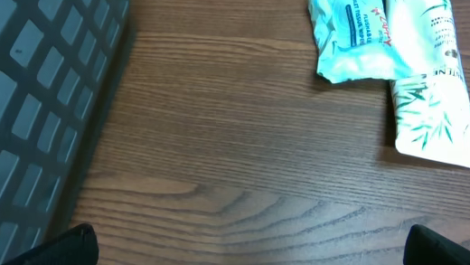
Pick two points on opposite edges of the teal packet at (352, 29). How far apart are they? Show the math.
True size ≈ 6.5 cm
Opposite edges: (315, 35), (387, 25)
Size in the image = √((387 − 315)² + (35 − 25)²) = 73 px
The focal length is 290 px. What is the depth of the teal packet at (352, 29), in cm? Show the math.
Distance = focal length × true size / size in the image = 290 × 6.5 / 73 = 25.8 cm
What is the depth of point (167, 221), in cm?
24.0
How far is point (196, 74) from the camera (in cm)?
29.6
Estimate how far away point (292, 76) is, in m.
0.28
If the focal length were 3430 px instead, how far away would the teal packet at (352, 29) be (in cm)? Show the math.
Distance = focal length × true size / size in the image = 3430 × 6.5 / 73 = 305.4 cm
